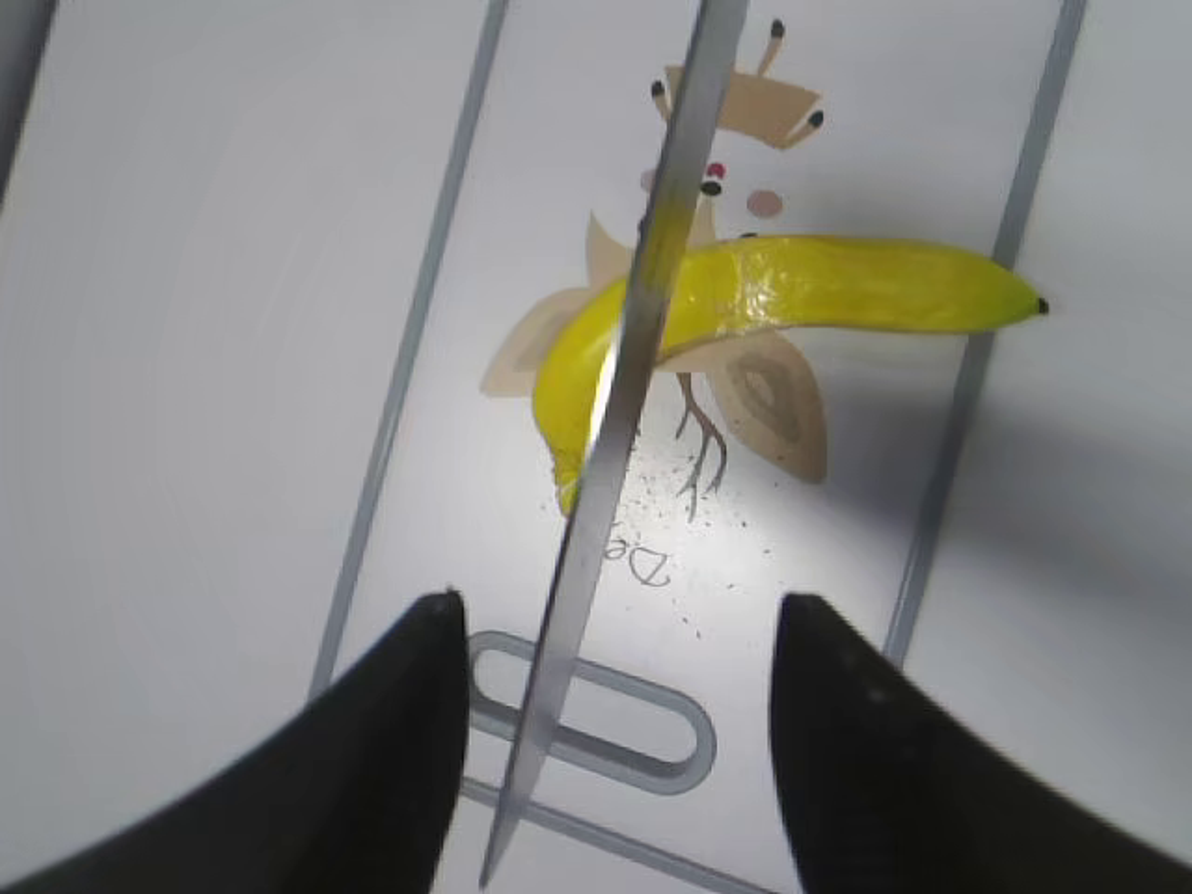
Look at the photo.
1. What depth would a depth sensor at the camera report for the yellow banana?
0.324 metres, roughly.
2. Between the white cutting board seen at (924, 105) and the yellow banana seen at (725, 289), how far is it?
The distance is about 0.103 metres.
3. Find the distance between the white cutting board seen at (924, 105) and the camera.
0.338 metres, roughly.
